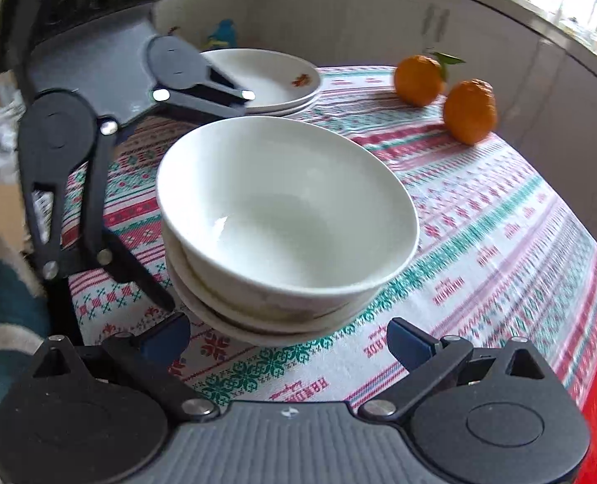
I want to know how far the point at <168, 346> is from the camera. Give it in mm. 105 mm from the camera.
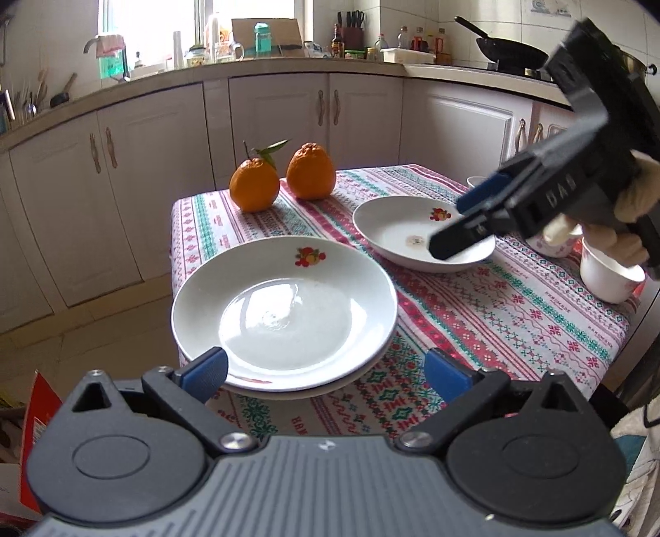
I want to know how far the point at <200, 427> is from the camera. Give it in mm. 63 mm from the camera.
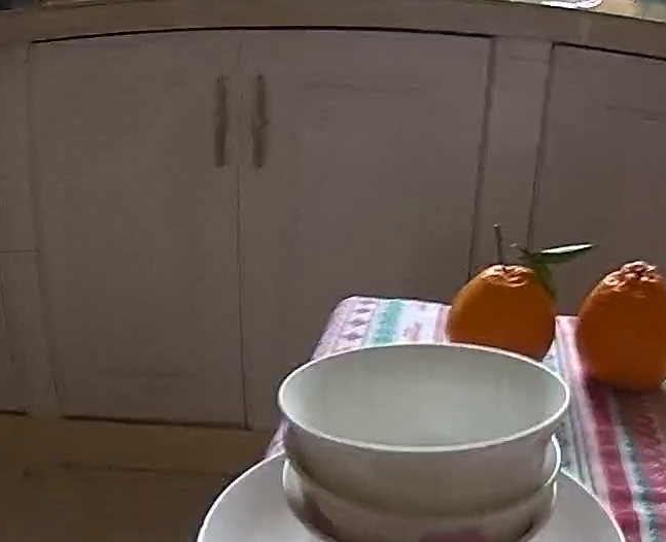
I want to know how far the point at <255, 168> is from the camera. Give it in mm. 1213 mm from the camera.
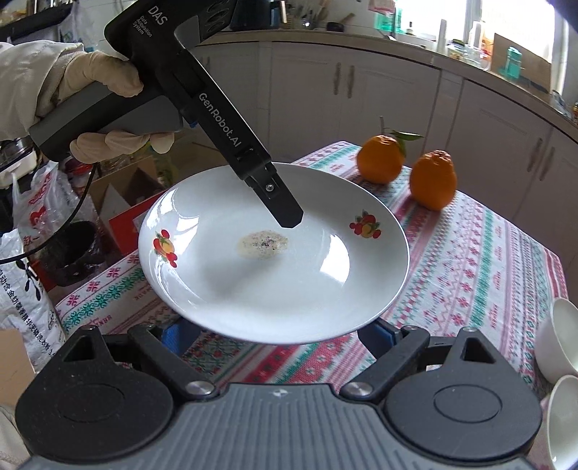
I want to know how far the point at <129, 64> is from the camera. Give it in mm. 125 mm from the camera.
